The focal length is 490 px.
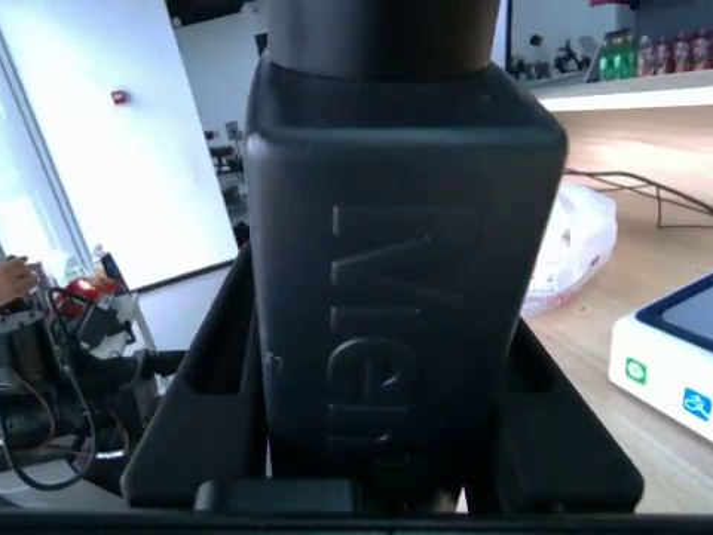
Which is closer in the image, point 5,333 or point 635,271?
point 5,333

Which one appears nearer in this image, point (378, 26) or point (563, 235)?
point (378, 26)

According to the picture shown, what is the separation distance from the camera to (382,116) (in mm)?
54

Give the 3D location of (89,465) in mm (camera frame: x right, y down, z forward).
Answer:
(-248, 185, 429)

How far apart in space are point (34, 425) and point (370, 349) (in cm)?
47.9

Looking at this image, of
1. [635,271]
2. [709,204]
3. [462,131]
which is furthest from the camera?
[709,204]

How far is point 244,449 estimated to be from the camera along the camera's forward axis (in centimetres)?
6.9

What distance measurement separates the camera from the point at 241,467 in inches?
2.62

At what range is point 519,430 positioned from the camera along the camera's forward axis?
2.98 inches

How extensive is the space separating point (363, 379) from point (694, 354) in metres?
0.33

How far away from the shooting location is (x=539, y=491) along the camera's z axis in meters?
0.07

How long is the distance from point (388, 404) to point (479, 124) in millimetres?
42

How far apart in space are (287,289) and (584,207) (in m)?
0.57

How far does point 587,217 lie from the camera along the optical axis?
55.1 centimetres

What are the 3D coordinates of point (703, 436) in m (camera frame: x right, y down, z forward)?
(0.227, 0.111, 0.332)

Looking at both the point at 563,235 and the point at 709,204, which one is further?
the point at 709,204

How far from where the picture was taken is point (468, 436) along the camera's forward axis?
0.08m

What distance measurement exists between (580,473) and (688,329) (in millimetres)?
335

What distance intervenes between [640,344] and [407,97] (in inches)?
14.25

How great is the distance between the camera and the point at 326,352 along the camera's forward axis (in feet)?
0.22

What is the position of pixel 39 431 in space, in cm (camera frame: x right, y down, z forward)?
(-29.2, 15.1, 42.1)

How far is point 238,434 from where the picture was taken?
2.78 inches

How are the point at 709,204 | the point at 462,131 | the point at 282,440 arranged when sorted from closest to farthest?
the point at 462,131, the point at 282,440, the point at 709,204
